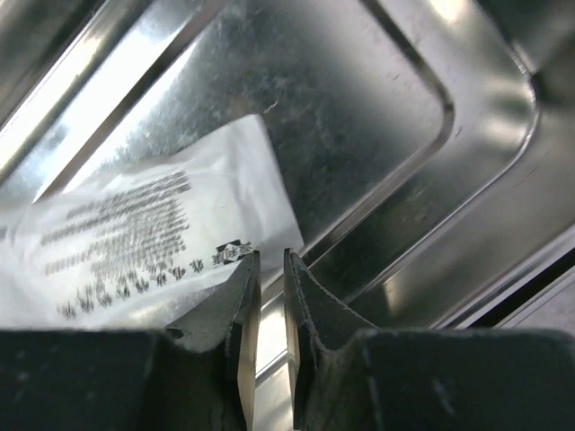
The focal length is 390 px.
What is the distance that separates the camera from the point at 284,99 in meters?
0.14

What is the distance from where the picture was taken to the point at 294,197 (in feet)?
0.50

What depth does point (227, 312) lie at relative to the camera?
0.287ft

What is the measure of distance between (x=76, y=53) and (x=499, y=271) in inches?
6.15

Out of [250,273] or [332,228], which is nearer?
[250,273]

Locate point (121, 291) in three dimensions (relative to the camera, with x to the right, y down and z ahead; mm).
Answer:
(-63, 29, 145)

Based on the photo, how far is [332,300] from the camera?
0.10 metres

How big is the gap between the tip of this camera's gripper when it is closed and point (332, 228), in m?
0.03

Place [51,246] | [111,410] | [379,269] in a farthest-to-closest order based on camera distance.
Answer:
[379,269]
[51,246]
[111,410]

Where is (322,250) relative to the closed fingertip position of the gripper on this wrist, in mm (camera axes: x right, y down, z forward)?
(20, -3, 11)

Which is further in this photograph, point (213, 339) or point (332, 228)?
point (332, 228)

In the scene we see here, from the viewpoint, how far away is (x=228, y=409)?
6.2 centimetres

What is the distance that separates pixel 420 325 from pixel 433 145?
0.07 meters

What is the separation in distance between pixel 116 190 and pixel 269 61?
0.238 ft

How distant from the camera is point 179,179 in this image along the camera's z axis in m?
0.14

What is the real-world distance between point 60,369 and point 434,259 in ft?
0.48

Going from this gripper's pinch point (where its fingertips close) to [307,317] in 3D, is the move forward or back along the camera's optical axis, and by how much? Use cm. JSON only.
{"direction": "back", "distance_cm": 6.5}

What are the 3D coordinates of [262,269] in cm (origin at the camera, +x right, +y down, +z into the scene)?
(-1.0, 2.1, 15.3)

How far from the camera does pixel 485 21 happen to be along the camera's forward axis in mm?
135

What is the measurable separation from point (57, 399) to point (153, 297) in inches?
4.83

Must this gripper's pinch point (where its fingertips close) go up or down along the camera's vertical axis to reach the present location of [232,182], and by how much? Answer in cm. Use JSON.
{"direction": "up", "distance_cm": 2.9}

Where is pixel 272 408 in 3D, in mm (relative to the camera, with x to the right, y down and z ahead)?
(-7, 90, 180)

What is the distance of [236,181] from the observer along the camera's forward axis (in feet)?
0.47

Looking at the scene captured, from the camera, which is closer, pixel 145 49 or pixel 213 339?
pixel 213 339

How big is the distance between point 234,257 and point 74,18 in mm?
96

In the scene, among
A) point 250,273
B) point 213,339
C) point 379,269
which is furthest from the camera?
point 379,269

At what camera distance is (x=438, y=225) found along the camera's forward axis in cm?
16.2
